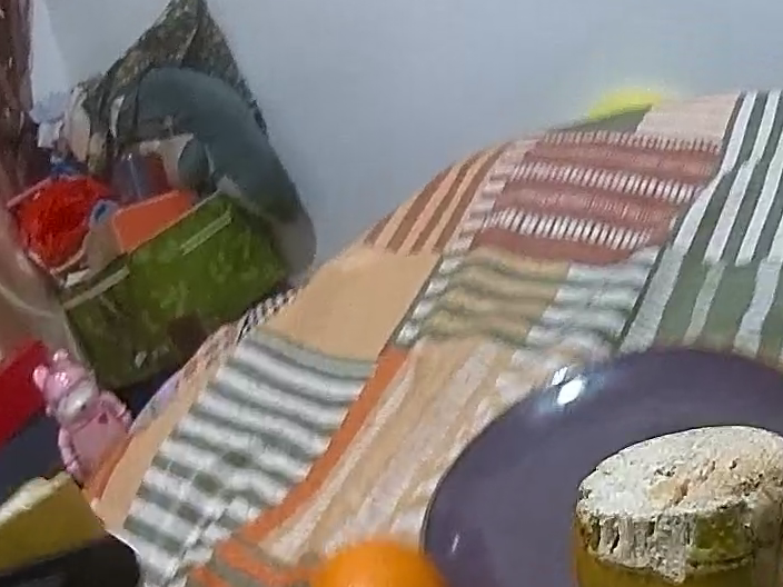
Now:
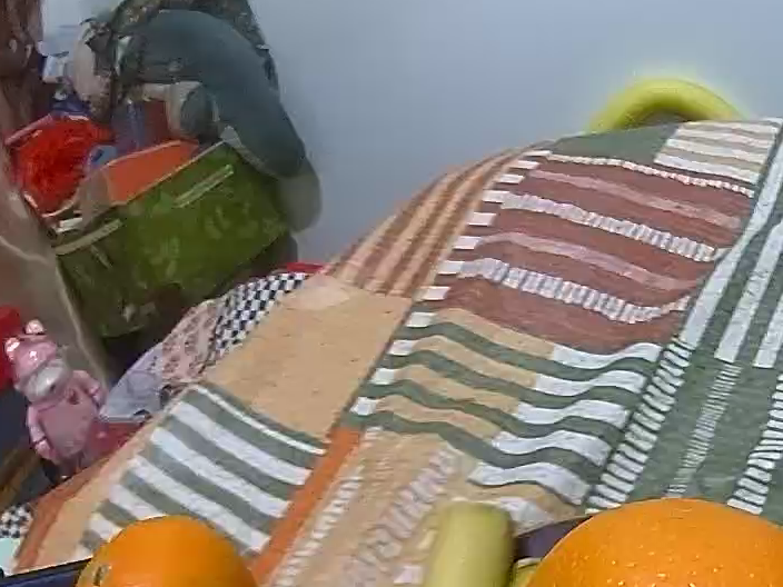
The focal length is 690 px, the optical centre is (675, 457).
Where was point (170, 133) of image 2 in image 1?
[169, 185]
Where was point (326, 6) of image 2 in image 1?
[309, 55]
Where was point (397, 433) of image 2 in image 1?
[443, 339]
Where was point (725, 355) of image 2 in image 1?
[712, 255]
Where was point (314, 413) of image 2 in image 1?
[363, 343]
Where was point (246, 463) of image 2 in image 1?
[306, 387]
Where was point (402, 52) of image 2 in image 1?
[384, 93]
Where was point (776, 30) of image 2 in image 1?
[728, 38]
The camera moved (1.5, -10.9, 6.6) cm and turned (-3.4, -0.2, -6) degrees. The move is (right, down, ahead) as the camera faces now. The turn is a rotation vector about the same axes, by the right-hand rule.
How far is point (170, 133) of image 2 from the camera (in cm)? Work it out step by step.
Match in image 1: (169, 185)
Lens distortion: too large to triangulate
Estimated depth ≈ 107.9 cm
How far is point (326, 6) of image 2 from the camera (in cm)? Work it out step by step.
Match in image 1: (309, 55)
Lens distortion: too large to triangulate
Estimated depth ≈ 109.0 cm
